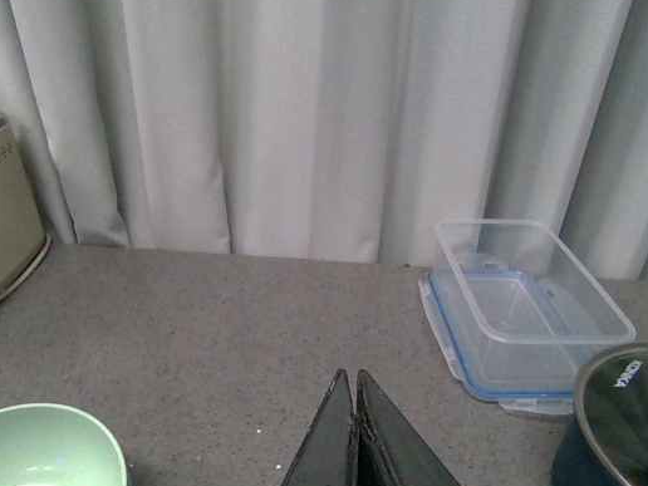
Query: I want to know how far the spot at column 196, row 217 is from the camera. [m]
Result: 0.620
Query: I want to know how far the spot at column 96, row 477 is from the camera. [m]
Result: 0.312
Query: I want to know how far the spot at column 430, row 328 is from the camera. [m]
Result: 0.535
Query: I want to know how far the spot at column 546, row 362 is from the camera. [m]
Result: 0.421
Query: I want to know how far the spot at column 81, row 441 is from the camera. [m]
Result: 0.314
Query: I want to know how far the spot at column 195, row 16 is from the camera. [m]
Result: 0.503
